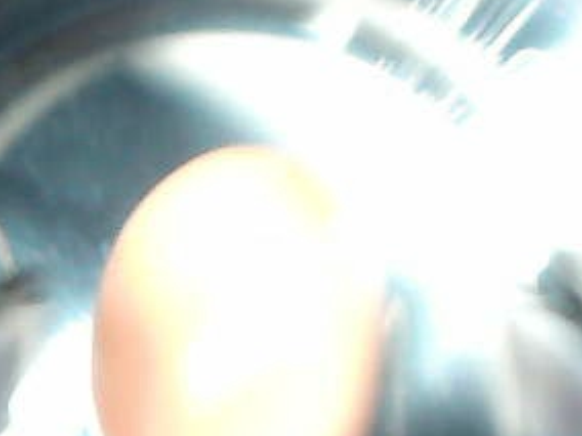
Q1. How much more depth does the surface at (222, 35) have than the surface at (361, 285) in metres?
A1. Just about 0.035 meters.

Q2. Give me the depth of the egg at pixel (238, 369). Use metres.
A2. That's 0.155 meters.

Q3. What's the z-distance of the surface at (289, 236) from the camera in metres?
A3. The depth is 0.160 meters.

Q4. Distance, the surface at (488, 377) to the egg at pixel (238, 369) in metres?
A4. That's roughly 0.061 meters.

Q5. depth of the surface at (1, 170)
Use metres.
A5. 0.192 meters, roughly.

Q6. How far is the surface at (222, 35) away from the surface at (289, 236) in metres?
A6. My estimate is 0.059 meters.

